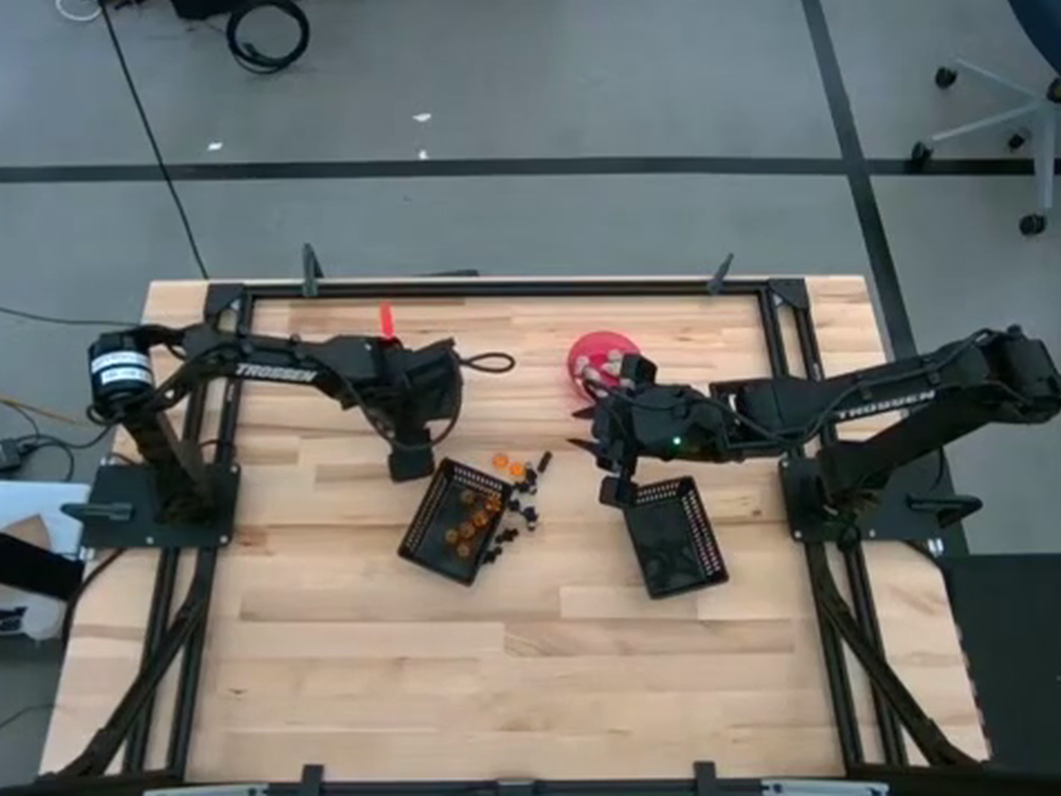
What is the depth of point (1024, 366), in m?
0.689
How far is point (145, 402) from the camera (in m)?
0.687
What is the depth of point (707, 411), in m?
0.701
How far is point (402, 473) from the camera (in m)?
0.957
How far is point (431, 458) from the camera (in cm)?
96.4
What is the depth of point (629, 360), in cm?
83.7
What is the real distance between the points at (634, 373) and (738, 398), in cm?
13.2
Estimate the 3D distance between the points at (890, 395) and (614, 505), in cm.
30.4
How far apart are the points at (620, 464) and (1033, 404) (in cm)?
40.6
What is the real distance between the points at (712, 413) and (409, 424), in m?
0.423
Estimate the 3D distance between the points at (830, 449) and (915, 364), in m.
0.253
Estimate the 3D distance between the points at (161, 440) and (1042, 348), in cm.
92.7
